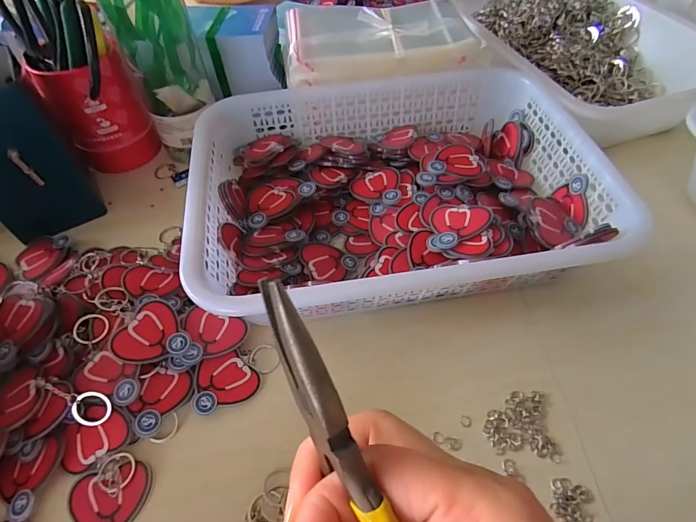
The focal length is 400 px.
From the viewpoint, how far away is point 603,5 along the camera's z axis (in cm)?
56.7

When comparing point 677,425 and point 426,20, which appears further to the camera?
point 426,20

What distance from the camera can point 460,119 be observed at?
47.2 cm

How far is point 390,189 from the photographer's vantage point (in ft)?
1.338

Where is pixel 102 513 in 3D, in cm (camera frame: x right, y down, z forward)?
(-16.3, 16.8, 26.7)

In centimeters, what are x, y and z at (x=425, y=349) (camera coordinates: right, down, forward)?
(6.3, 7.2, 32.7)

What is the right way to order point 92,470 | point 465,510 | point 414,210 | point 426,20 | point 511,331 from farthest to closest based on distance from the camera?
point 426,20 > point 414,210 > point 511,331 > point 92,470 > point 465,510

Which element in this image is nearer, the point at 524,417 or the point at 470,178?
the point at 524,417

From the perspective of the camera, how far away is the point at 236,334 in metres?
0.331

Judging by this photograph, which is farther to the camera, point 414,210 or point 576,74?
point 576,74

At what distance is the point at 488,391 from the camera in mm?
313

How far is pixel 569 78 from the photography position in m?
0.526

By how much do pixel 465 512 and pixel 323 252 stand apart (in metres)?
0.294

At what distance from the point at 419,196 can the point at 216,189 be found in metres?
0.193

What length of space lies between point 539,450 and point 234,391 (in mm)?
228

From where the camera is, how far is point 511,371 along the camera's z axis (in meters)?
0.322

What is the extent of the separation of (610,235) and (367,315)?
195 millimetres

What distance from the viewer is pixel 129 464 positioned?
11.20 inches

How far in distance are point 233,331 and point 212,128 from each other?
0.679 ft

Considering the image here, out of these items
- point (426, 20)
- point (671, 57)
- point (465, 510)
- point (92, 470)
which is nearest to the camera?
point (465, 510)

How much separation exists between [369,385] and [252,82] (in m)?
0.374

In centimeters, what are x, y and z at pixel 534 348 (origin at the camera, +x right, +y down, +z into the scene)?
(15.5, 7.3, 33.7)

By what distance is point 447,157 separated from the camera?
40.7 cm
